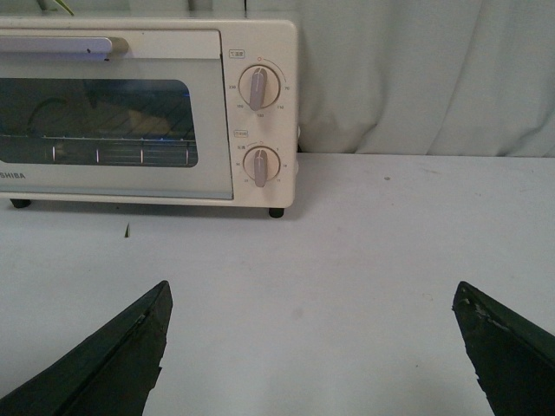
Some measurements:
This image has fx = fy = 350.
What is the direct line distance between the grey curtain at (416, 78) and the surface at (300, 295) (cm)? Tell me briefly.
36.6 cm or so.
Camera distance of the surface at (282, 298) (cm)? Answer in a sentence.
It's roughly 30.1 cm from the lens.
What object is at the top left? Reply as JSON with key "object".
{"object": "toaster oven"}
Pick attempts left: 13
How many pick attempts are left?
13 pick attempts
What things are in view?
A toaster oven on a white table, a pale curtain behind it, and two black gripper fingers.
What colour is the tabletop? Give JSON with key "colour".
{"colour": "white"}
